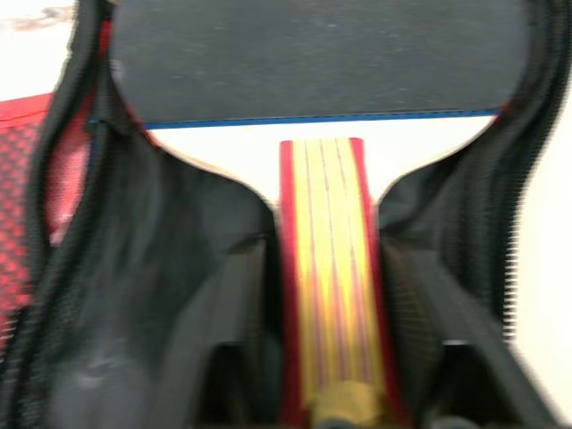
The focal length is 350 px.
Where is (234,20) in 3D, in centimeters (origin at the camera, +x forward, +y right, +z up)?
(13.0, -1.8, 7.3)

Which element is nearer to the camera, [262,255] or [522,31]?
[262,255]

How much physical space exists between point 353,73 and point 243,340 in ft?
0.286

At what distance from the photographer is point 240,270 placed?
73 mm

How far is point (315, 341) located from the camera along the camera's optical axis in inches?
3.10

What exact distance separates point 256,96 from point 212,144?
21 mm

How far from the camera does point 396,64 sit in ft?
0.361

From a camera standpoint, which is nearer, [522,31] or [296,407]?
[296,407]

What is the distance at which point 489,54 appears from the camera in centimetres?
11.8

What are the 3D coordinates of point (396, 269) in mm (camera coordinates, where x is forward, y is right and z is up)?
(77, 25, -12)

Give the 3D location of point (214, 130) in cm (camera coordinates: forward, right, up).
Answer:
(10.8, -2.0, 2.6)

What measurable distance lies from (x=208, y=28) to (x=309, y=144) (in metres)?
0.066

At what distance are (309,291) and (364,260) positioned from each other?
0.015 metres

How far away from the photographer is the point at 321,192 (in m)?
0.093

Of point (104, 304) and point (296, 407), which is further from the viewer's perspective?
point (104, 304)

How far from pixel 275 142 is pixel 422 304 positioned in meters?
0.062

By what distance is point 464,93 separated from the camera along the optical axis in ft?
0.351

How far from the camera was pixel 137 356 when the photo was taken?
99 mm

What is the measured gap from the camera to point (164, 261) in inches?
4.13

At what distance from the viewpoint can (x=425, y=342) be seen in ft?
0.211

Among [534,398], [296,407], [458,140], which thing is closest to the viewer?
[534,398]

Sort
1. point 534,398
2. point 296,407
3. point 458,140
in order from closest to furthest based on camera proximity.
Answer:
point 534,398 < point 296,407 < point 458,140

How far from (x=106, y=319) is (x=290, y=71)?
9.5 centimetres
